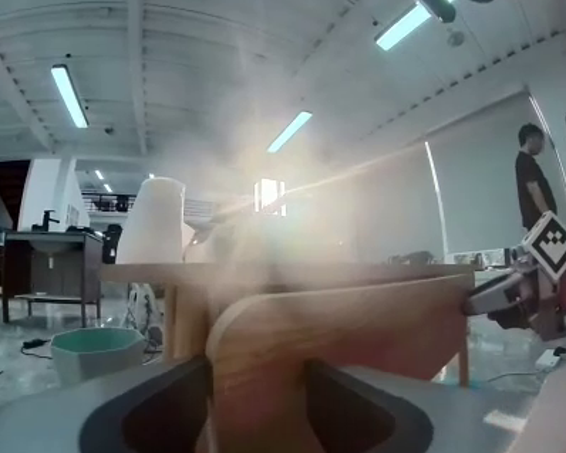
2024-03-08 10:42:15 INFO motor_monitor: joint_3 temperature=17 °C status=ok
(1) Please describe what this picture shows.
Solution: A gripper's dark fingers are at a wooden chair-like panel by a table in a bright, hazy workshop-like room, with a bucket on the floor to the left and a person in dark clothes standing to the right.
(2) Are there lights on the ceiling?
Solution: Yes, several long lights are on the ceiling.
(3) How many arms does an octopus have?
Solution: An octopus has eight arms.
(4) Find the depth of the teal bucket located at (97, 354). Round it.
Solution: 0.3 metres.
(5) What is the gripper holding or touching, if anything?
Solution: A curved wooden panel.
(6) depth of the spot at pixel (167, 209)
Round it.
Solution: 0.2 metres.
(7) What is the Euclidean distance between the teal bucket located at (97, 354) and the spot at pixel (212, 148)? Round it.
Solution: The distance is about 4.4 metres.
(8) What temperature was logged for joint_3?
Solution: The logged temperature for joint_3 was 17 °C.
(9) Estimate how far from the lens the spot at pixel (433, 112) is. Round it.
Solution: Roughly 3.0 metres.
